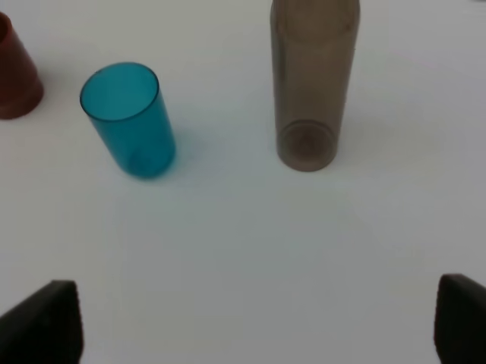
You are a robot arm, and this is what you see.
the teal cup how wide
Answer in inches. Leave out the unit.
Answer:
2.5
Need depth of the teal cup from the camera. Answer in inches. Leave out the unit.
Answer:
15.1
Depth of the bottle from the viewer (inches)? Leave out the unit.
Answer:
13.8
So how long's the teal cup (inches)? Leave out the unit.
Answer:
4.4
